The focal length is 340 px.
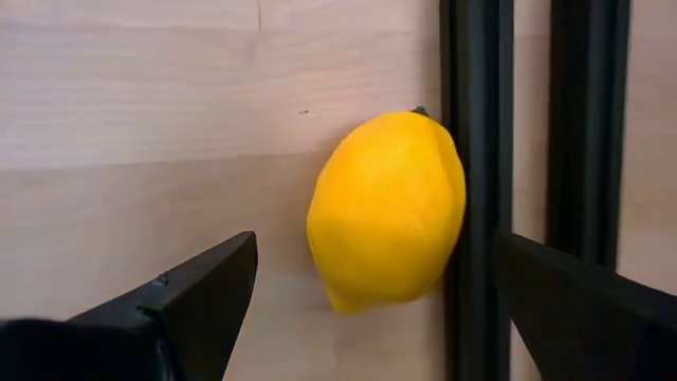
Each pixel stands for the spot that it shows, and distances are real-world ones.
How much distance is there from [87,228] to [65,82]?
0.172 ft

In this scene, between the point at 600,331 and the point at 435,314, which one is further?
the point at 435,314

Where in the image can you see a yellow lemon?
(386, 212)

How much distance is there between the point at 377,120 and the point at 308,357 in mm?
105

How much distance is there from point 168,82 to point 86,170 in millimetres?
44

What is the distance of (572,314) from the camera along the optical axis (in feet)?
0.238

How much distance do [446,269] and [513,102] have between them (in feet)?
0.257

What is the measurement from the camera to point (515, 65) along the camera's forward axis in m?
0.151

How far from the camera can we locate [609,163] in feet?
0.509

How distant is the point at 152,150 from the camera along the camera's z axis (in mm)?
128

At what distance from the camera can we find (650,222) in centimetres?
17.3

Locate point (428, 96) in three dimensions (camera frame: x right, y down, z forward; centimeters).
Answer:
(3.9, -4.1, 14.8)

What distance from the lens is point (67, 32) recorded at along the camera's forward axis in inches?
4.64

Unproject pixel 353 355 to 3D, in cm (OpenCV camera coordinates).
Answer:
(0.7, 7.4, 15.4)

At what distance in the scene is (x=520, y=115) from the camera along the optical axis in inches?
6.11

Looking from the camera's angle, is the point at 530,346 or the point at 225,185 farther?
the point at 225,185

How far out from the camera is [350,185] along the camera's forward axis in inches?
4.17

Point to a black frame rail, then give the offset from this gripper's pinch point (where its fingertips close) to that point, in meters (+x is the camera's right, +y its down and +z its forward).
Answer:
[472,126], offset (0.044, -0.045, 0.030)

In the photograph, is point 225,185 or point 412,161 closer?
point 412,161
